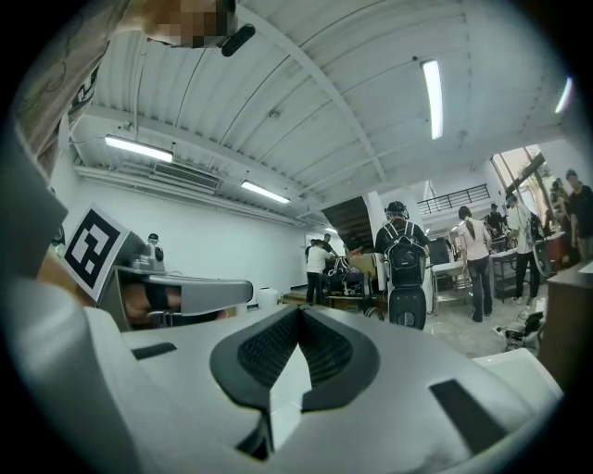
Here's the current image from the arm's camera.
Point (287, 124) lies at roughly 159.1 centimeters from the camera.
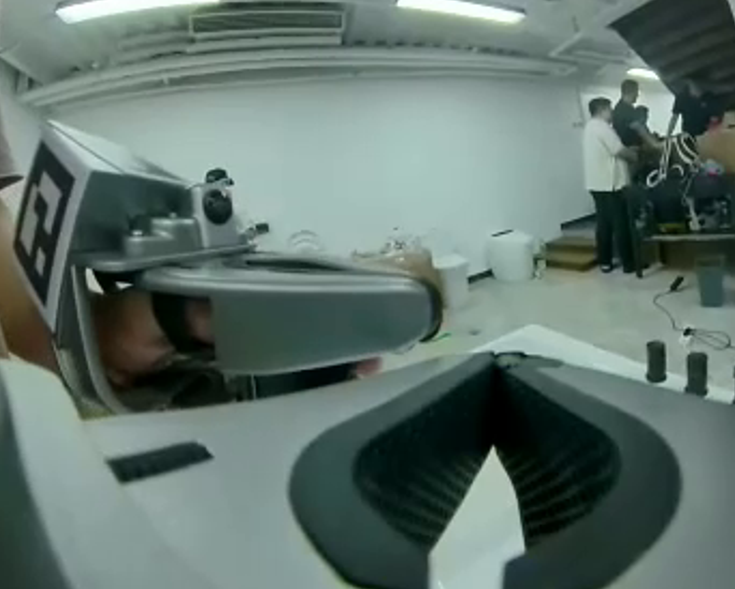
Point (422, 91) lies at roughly 303.7 centimeters from the camera.
